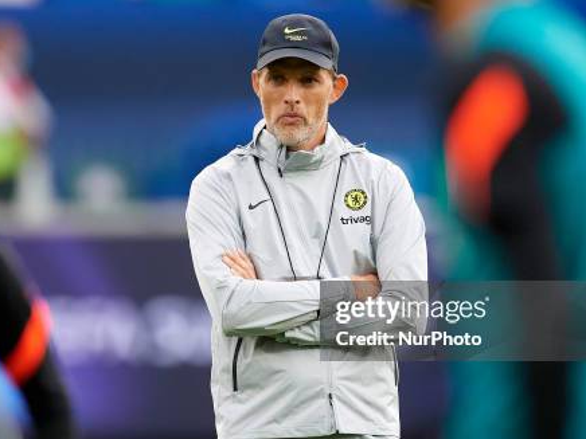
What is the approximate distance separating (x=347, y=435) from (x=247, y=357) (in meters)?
0.22

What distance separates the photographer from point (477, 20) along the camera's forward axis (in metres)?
6.52

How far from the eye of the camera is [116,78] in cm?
4033

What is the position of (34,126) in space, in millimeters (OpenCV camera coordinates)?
(-2276, -816, 34321)

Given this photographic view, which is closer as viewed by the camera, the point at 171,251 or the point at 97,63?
the point at 171,251

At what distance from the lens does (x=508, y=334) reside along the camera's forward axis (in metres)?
6.02

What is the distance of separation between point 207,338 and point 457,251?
15.9m

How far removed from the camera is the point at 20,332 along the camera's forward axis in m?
8.80

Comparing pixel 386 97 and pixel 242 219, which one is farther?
pixel 386 97

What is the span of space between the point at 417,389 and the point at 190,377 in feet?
4.31

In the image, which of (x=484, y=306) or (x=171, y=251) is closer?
(x=484, y=306)

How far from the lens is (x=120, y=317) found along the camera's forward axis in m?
23.2

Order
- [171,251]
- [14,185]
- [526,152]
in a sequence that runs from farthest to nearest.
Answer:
1. [14,185]
2. [171,251]
3. [526,152]

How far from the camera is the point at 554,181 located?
6005 millimetres

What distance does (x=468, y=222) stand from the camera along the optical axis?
20.2 ft

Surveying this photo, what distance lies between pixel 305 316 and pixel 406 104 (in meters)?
30.3

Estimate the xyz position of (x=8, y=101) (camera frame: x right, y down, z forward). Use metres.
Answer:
(-2.41, -1.00, 33.10)

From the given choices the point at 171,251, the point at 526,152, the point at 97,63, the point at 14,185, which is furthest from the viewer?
the point at 97,63

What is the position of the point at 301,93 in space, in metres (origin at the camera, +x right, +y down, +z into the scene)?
(0.01, -0.22, 6.65)

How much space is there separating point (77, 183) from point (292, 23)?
1231 inches

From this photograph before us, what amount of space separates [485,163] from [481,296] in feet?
0.87

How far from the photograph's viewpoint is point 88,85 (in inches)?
1549

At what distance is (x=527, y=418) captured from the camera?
611cm
